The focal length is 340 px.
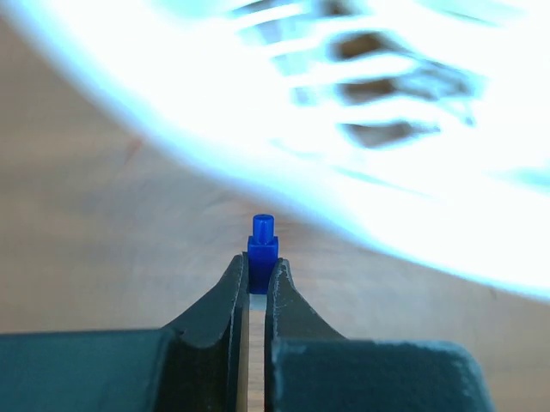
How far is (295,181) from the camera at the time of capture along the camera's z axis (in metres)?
0.221

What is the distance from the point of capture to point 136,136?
0.218m

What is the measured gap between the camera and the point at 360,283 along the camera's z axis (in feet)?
0.751

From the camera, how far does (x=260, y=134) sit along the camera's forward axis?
217 millimetres

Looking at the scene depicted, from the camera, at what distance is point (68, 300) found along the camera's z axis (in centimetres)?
23.0

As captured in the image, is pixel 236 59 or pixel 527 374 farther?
pixel 527 374

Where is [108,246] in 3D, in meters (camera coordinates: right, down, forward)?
(-0.117, 0.026, 0.226)

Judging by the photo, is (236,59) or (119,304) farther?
(119,304)

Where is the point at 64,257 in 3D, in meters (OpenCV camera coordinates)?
(-0.147, 0.033, 0.227)

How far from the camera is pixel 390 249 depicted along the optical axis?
0.741 feet

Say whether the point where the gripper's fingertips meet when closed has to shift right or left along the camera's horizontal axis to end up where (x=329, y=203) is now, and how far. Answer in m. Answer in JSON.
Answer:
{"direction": "right", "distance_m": 0.041}

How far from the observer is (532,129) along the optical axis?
21.5cm

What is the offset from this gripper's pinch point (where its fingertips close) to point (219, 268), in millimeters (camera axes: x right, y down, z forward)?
(-33, 16, 79)

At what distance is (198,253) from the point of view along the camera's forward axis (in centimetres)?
22.6

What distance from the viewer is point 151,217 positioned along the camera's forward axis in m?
0.224

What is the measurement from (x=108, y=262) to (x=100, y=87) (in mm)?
115

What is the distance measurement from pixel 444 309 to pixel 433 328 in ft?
0.051

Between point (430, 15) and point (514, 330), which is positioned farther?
point (514, 330)

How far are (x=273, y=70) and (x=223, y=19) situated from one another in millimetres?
44

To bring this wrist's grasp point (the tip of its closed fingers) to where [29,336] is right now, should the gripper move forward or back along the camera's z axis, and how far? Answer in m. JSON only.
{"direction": "back", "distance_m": 0.114}

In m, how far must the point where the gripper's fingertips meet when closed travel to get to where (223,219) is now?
0.083

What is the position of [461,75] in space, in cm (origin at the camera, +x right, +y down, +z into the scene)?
(11.5, -8.4, 21.0)

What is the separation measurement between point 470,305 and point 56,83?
0.314 m

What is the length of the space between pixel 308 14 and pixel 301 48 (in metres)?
0.021

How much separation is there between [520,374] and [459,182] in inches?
5.77
